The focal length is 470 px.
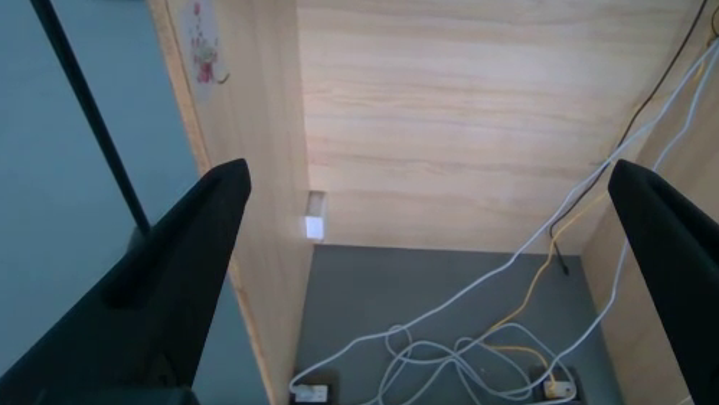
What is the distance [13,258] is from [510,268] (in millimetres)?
1272

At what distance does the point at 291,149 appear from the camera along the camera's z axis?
90.7cm

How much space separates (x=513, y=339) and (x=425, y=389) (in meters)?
0.26

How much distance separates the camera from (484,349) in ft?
3.85

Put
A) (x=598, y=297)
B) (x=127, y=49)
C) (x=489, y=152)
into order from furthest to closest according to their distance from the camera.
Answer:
(x=127, y=49)
(x=598, y=297)
(x=489, y=152)

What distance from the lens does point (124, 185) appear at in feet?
3.33

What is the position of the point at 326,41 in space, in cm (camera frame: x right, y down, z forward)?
(-6.0, -29.5, 91.8)

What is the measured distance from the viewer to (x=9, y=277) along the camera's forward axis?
4.193 ft

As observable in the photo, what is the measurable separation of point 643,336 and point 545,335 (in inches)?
8.92

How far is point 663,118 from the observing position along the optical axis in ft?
3.25

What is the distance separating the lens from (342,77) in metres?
0.97

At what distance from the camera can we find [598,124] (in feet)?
3.37

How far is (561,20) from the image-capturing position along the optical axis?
86.8 cm

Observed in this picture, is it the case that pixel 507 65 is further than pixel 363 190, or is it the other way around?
pixel 363 190

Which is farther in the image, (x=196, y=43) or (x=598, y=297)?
(x=598, y=297)

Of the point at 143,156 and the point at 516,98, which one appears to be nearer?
the point at 516,98

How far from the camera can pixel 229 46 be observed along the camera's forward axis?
0.49 meters

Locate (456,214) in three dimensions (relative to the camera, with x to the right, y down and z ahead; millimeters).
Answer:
(251, 37, 1255)

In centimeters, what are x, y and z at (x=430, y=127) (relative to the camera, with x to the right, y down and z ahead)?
(15.4, -15.7, 105.6)

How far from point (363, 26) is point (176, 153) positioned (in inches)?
32.25

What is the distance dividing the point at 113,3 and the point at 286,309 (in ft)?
5.16

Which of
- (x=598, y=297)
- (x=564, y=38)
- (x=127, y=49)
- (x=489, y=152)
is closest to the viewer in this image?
(x=564, y=38)

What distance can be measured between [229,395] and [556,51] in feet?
3.18
